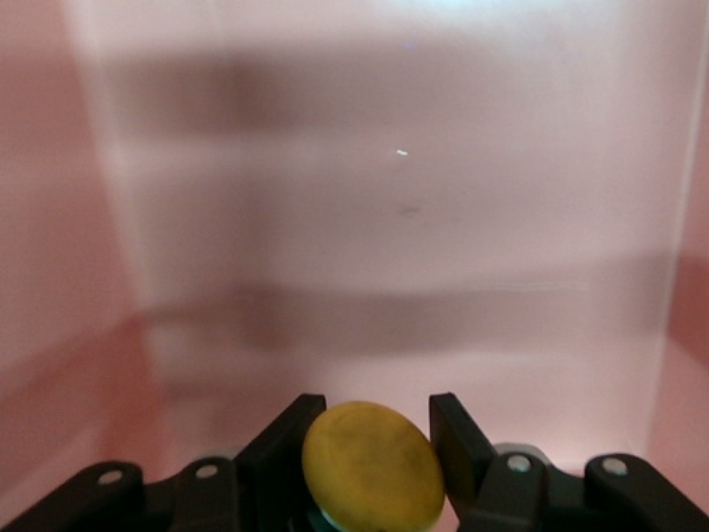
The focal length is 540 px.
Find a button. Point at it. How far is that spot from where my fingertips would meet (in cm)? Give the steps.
Where the fingertips would meet: pixel (377, 415), depth ≈ 16.4 cm
Button: pixel (371, 469), depth ≈ 12.5 cm
Ahead = object depth − fingertip depth = 12.5 − 16.4 = -3.9 cm
Right of the fingertips ≈ 0.1 cm
Down from the fingertips ≈ -0.1 cm
Distance = √(ahead² + right² + down²) = √((-3.9)² + 0.1² + (-0.1)²) = 3.9 cm
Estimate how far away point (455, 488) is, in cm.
10.7
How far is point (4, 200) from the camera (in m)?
0.157
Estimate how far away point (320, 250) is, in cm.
21.6
